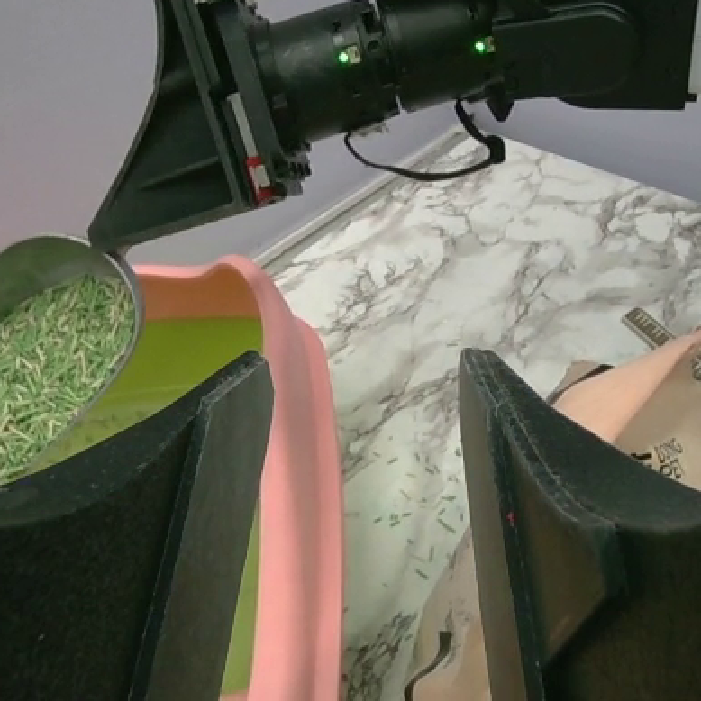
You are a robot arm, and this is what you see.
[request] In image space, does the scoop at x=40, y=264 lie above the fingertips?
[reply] Yep.
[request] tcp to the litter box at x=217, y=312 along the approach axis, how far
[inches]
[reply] 9.4 in.
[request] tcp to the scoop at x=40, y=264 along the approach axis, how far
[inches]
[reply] 5.6 in.
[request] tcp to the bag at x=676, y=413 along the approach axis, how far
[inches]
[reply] 2.4 in.
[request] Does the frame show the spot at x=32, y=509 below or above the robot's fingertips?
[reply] Below.
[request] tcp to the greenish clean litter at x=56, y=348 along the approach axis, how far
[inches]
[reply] 4.5 in.
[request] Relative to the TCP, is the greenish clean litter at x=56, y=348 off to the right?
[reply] Nope.
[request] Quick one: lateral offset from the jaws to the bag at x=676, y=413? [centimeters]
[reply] Right: 12.3 cm.
